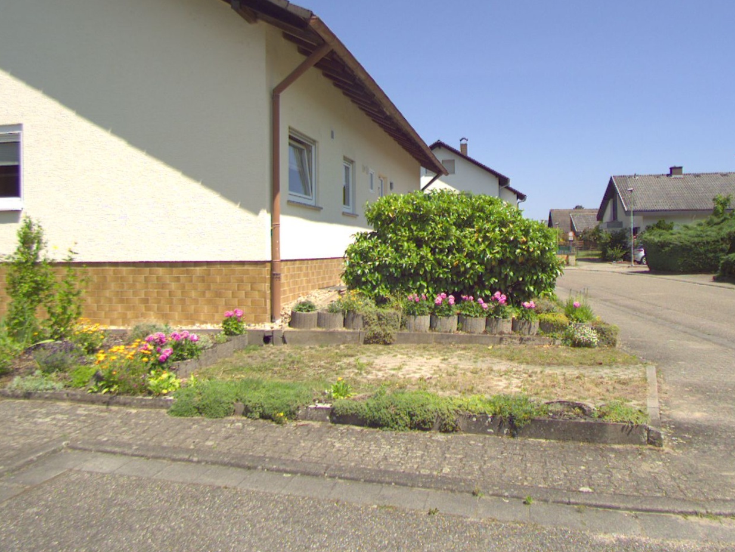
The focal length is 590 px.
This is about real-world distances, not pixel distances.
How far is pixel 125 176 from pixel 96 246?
1099mm

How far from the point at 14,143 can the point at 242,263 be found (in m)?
4.39

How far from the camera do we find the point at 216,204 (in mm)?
8517

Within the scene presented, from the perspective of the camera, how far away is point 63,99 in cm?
905

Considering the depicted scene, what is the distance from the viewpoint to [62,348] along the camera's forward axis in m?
6.18

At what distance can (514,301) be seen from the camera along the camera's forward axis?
898 centimetres

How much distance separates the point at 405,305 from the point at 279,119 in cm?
311

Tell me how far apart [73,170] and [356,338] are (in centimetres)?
503

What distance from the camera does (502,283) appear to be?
28.8 feet

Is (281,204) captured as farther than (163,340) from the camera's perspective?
Yes

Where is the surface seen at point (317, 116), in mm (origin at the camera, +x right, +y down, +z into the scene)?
(-880, -2711, 10380)

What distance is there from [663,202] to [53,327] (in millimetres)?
46101

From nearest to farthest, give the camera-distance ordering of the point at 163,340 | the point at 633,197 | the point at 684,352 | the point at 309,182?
the point at 163,340 < the point at 684,352 < the point at 309,182 < the point at 633,197

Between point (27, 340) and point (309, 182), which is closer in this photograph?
point (27, 340)

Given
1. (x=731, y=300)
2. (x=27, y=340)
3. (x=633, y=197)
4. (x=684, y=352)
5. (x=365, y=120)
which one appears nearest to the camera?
(x=27, y=340)

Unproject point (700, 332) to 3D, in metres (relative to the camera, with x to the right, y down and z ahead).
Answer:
(5.78, 0.94, 10.20)

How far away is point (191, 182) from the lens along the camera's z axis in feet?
28.2

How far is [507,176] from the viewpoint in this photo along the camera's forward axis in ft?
147

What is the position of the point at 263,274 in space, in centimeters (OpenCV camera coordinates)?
(-147, -3, 840)

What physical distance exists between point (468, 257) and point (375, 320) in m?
1.73

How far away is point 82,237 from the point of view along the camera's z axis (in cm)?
906

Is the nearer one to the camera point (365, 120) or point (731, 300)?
point (365, 120)

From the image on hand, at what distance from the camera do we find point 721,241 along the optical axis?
90.7ft
